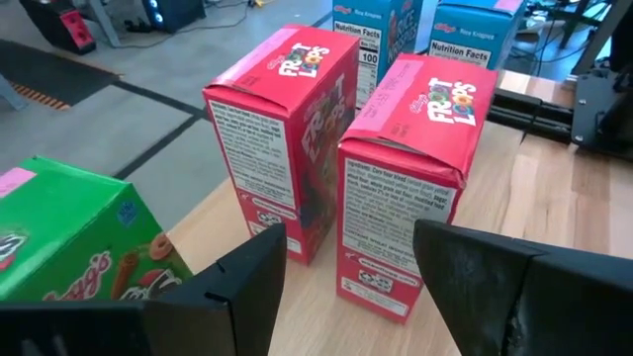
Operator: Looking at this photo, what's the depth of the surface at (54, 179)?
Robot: 0.099m.
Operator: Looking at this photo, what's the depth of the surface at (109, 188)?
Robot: 0.097m.
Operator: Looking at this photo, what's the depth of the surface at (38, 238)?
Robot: 0.084m.
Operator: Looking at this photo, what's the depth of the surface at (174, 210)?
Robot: 1.488m.
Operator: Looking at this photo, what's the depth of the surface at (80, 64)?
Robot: 2.523m.
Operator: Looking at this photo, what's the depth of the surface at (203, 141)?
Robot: 1.823m.
